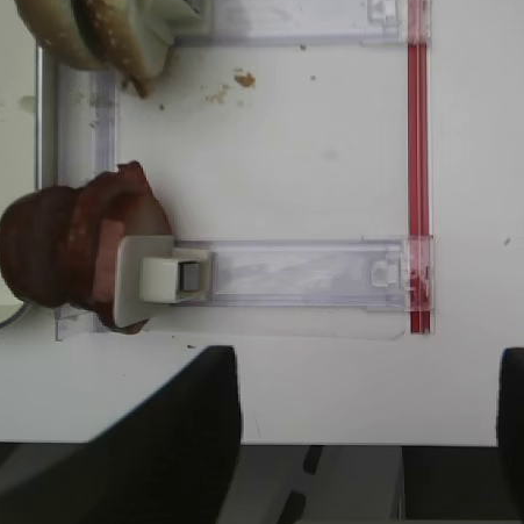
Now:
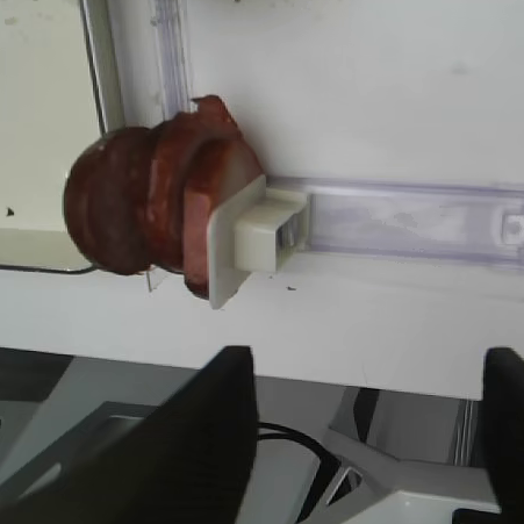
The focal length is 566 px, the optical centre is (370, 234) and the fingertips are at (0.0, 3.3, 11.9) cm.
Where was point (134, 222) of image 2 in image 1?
[54, 256]
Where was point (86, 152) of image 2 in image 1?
[21, 198]
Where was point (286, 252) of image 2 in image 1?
[187, 297]
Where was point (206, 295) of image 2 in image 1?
[111, 317]
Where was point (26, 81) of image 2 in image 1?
out of view
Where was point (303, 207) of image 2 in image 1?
[205, 260]
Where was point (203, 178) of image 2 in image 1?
[119, 212]
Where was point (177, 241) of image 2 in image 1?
[90, 265]
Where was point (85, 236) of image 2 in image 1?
[10, 254]
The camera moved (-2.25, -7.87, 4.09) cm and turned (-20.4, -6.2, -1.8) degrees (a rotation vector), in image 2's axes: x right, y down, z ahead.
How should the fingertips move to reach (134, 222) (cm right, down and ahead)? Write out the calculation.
In image 1: (54, 256)
Lens distortion: small
With the camera's turn undone = (54, 256) rotated by (20.4, 6.2, 1.8) degrees = (119, 43)
Shift in y = 43 - 222 = -179 px
Pixels from centre = 43 - 234 = -191 px
Depth = (focal length * move down - pixels from centre * move ahead) / shift = (566 * (-7.87) - (-191) * 4.09) / (-179) = (-4454.42 - (-781.19)) / (-179) = -3673.23 / (-179) = 20.5 cm
Right of the camera = (x - centre x) * depth / focal length = (134 - 370) * 20.5 / 566 = -8.5 cm
Down from the camera = (y - centre y) * depth / focal length = (222 - 234) * 20.5 / 566 = -0.4 cm
Offset = (right, down, depth) - fingertips = (-8.5, -0.4, 20.5) - (0.0, 3.3, 11.9) = (-8.5, -3.7, 8.6) cm
Between the fingers? no
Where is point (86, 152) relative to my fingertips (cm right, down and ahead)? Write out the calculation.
In image 1: (21, 198)
Lens distortion: small
With the camera's turn undone = (21, 198) rotated by (20.4, 6.2, 1.8) degrees = (78, -20)
Shift in y = -20 - 152 = -172 px
Pixels from centre = -20 - 234 = -254 px
Depth = (focal length * move down - pixels from centre * move ahead) / shift = (566 * (-7.87) - (-254) * 4.09) / (-172) = (-4454.42 - (-1038.86)) / (-172) = -3415.56 / (-172) = 19.9 cm
Right of the camera: about -9.8 cm
Down from the camera: about -2.8 cm
Offset = (right, down, depth) - fingertips = (-9.8, -2.8, 19.9) - (0.0, 3.3, 11.9) = (-9.8, -6.1, 8.0) cm
Between the fingers? no
